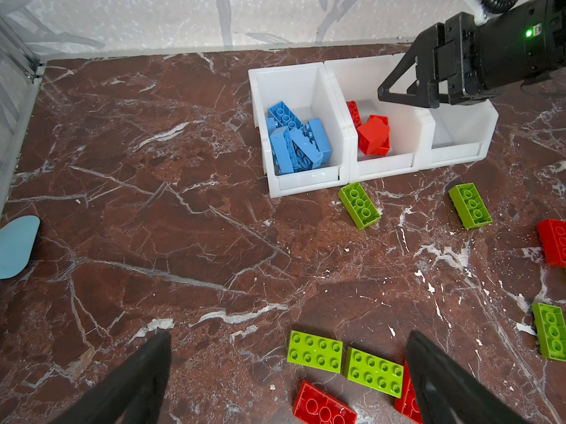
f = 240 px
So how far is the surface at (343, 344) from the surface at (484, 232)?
28 centimeters
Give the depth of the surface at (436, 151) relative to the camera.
36 centimeters
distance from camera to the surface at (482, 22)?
23 centimeters
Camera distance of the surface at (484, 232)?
37 centimeters
